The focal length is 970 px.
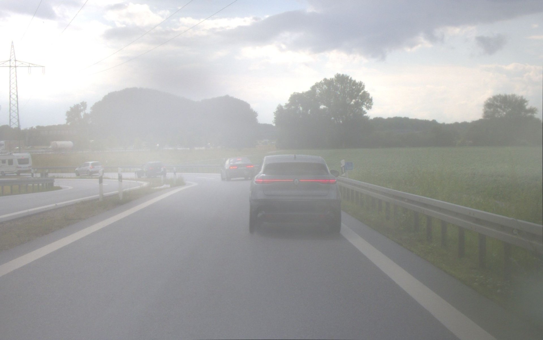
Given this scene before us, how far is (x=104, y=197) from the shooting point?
32.4m

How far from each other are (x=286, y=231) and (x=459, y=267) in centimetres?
451

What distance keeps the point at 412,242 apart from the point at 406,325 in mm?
8765

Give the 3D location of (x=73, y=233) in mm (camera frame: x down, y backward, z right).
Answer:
(1242, -18058, -3659)

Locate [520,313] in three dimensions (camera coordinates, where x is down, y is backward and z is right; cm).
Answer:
(142, -946, 245)

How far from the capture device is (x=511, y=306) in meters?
9.82

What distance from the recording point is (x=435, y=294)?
10550 millimetres

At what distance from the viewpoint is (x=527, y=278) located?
35.4ft

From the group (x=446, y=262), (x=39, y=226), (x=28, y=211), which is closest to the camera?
(x=446, y=262)

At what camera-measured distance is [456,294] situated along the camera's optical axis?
10.7m

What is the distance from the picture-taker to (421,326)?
27.8 ft

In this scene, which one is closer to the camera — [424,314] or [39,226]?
[424,314]

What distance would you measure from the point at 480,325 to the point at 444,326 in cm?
34

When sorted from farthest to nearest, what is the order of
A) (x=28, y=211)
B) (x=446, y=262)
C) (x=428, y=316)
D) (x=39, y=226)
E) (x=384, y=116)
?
1. (x=384, y=116)
2. (x=28, y=211)
3. (x=39, y=226)
4. (x=446, y=262)
5. (x=428, y=316)

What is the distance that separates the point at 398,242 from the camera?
17.1m

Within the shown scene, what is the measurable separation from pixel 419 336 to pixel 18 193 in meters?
38.8

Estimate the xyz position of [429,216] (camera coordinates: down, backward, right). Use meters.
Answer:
(0.97, -19.13, 3.15)

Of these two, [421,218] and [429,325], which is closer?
[429,325]

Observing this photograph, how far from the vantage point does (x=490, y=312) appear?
30.3ft

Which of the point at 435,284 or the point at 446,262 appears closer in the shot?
the point at 435,284

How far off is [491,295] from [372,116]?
29.4 m

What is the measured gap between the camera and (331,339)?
26.1ft

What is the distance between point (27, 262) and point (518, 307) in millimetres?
6848
